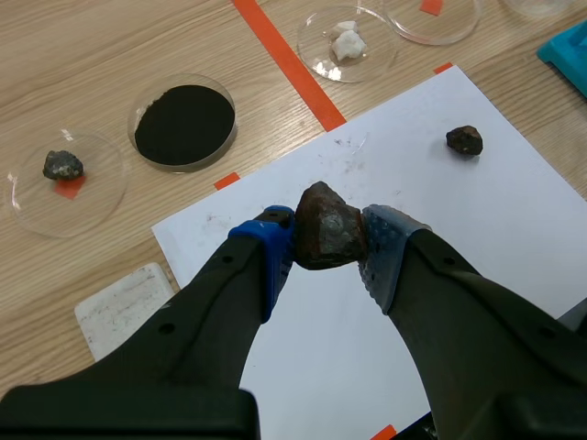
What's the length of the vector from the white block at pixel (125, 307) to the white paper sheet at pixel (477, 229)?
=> About 258 millimeters.
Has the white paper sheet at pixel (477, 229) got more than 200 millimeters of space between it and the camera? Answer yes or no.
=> Yes.
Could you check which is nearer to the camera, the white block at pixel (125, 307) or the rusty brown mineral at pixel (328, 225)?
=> The rusty brown mineral.
